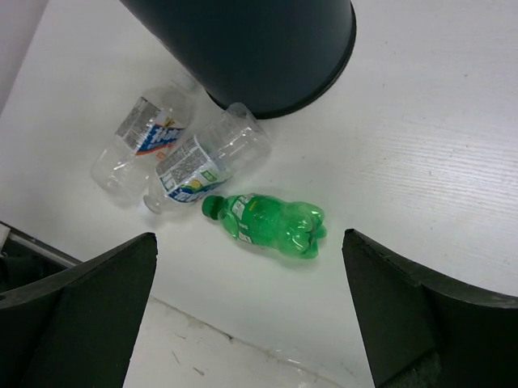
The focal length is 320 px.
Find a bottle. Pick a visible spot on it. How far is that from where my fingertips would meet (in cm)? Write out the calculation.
Where the fingertips would meet: pixel (249, 237), depth ≈ 14.9 cm
Bottle: pixel (257, 220), depth ≈ 34.7 cm
Forward = object depth − fingertip depth = 34.7 − 14.9 = 19.8 cm
Right of the fingertips ≈ 0.2 cm
Down from the fingertips ≈ 0.7 cm
Straight-line distance = √(forward² + right² + down²) = √(19.8² + 0.2² + 0.7²) = 19.8 cm
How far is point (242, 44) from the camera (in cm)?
29.8
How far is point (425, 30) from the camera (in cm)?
38.3
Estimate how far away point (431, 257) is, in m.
0.334
